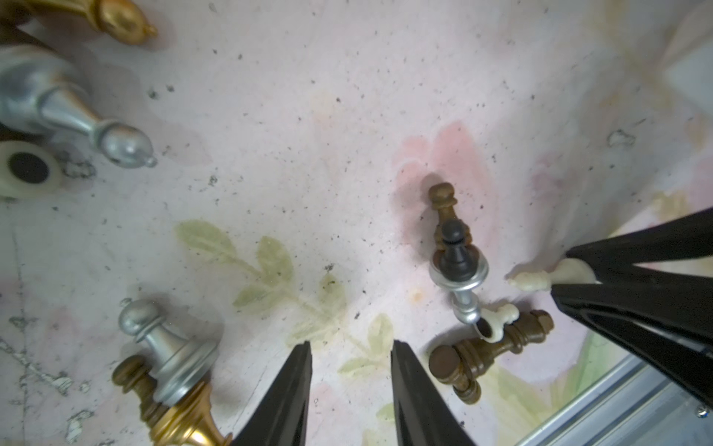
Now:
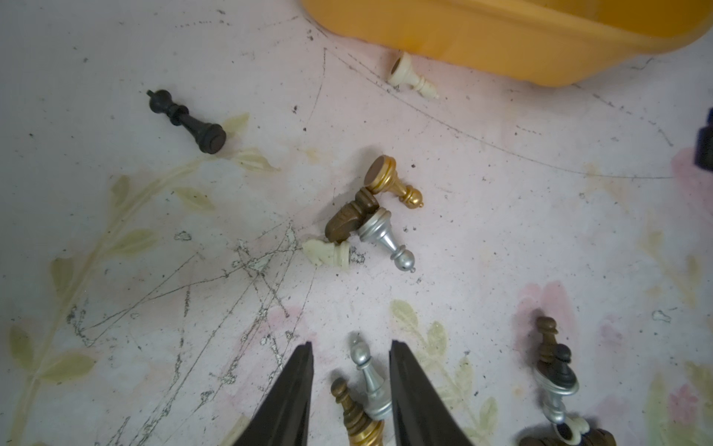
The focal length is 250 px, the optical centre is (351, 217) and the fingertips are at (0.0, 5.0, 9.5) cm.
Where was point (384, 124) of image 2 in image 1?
out of view
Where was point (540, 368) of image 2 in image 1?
[434, 261]
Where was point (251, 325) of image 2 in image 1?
out of view
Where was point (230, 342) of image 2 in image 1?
out of view
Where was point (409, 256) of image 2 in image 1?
[129, 136]
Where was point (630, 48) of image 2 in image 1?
out of view
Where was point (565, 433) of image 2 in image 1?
[484, 329]
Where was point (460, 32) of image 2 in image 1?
out of view
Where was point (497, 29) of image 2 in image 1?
out of view
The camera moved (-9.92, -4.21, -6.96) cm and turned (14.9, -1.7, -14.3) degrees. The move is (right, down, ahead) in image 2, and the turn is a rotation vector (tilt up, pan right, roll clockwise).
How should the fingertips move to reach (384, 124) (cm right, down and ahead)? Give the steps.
Same point in image 1: out of view, so can't triangulate
Depth ~ 17.3 cm
Right of the camera ~ 2.3 cm
Down from the camera ~ -6.0 cm
Offset = (right, down, depth) - fingertips = (2.3, -6.0, 17.3) - (0.0, 5.0, 9.5) = (2.3, -11.0, 7.8) cm
Between the fingers? no
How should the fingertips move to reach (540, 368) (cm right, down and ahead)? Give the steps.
Same point in image 1: (434, 261)
Lens distortion: small
With the camera's turn undone = (434, 261) rotated by (-14.9, 1.7, 14.3) degrees = (427, 356)
Parallax in x = 427 - 540 = -113 px
Pixels from centre = 427 - 351 = 76 px
Depth = (focal length * move right - pixels from centre * move ahead) / parallax = (250 * (-9.92) - 76 * (-6.96)) / (-113) = (-2480 - (-528.96)) / (-113) = -1951.04 / (-113) = 17.3 cm
Right of the camera ~ 13.1 cm
Down from the camera ~ 9.8 cm
Offset = (right, down, depth) - fingertips = (13.1, 9.8, 17.3) - (0.0, 5.0, 9.5) = (13.1, 4.8, 7.8) cm
Between the fingers? no
